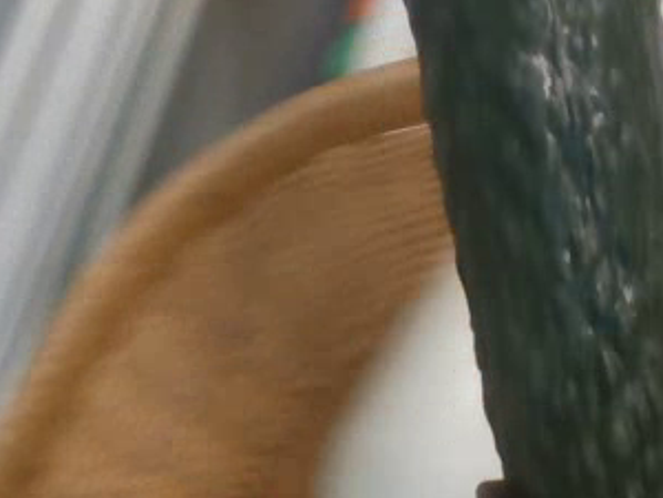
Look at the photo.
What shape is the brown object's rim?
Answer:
A curved arc
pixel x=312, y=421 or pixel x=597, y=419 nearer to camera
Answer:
pixel x=597, y=419
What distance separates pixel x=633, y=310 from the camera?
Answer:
15 cm
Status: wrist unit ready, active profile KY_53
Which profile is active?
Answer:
The active profile is KY_53.
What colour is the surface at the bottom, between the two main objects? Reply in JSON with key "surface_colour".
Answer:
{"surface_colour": "white"}
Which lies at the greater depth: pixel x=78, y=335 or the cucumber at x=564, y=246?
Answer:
pixel x=78, y=335
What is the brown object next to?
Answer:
The brown object is next to a dark green, bumpy object.
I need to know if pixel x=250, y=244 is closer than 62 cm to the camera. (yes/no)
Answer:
yes
